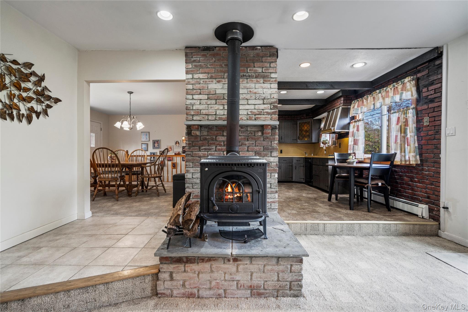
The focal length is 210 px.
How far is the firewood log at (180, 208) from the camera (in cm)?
197.5
